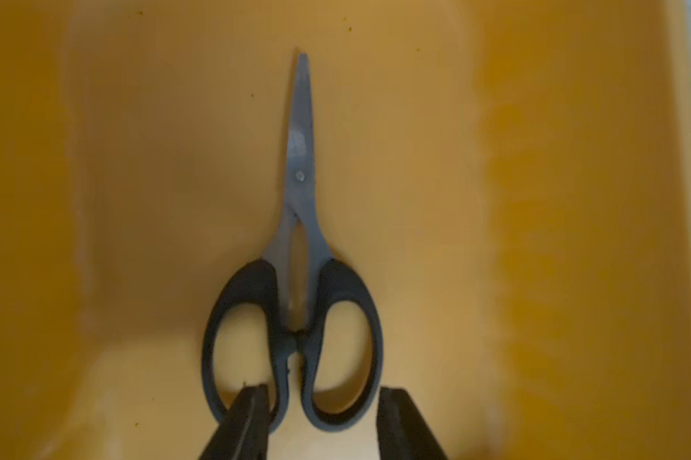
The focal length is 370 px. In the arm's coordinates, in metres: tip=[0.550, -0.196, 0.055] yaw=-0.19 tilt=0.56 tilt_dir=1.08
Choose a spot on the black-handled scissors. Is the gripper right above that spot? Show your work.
Black-handled scissors: pixel (259, 286)
Spot straight below the gripper: (303, 357)
Error right in the image ~ -0.015 m
Error up in the image ~ 0.023 m
Image right, in the arm's axes = (cos(yaw), sin(yaw)) = (cos(-0.19), sin(-0.19)) = (0.982, -0.189)
Image up, in the arm's axes = (-sin(yaw), cos(yaw)) = (0.189, 0.982)
Move = error right * image right + error up * image up = -0.015 * (0.982, -0.189) + 0.023 * (0.189, 0.982) = (-0.010, 0.025) m
Target = tip + move = (0.550, -0.196) + (-0.010, 0.025) = (0.540, -0.171) m
Length of the move = sqrt((-0.010)**2 + 0.025**2) = 0.027 m
Lined up (within 0.02 m)? 0.027 >= 0.02, so no
